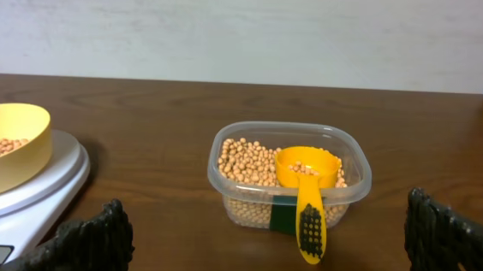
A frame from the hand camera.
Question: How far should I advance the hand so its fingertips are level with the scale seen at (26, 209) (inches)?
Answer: 5.4

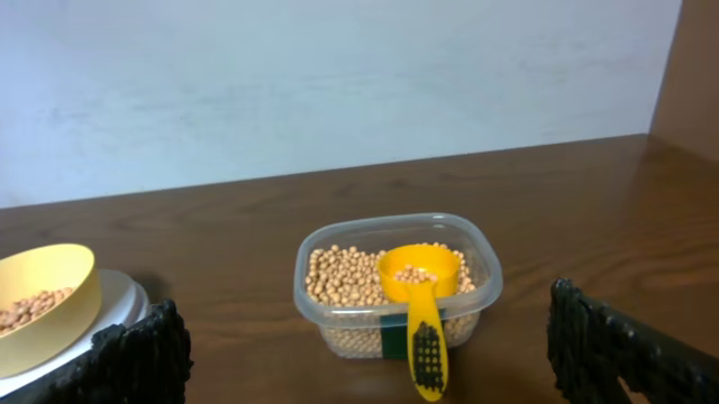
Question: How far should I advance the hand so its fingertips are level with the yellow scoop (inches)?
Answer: 7.8

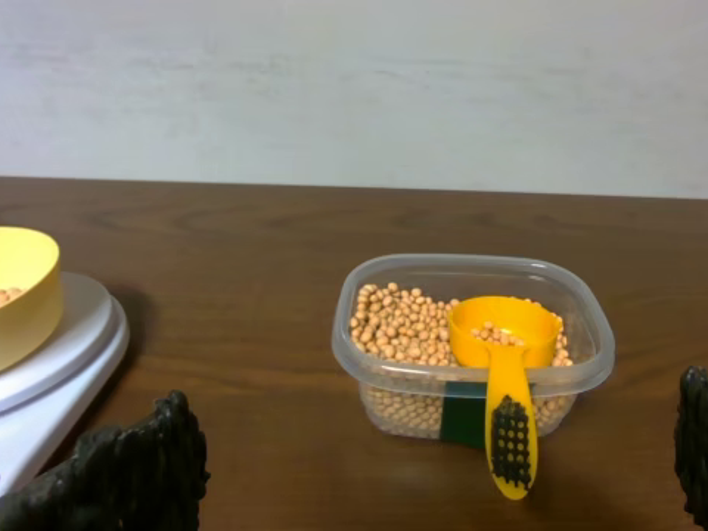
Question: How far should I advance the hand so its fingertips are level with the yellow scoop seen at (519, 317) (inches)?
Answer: 7.8

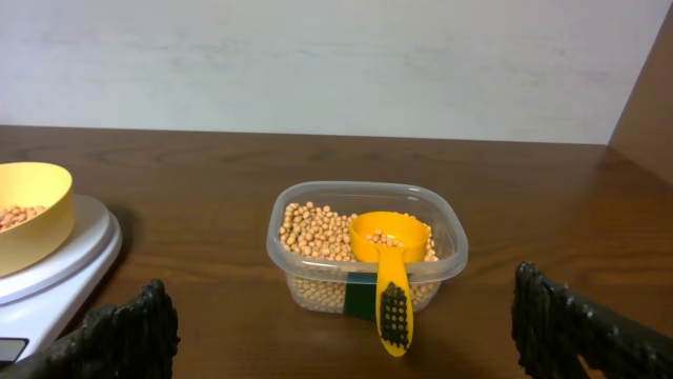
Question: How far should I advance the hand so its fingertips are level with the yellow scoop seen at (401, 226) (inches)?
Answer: 7.9

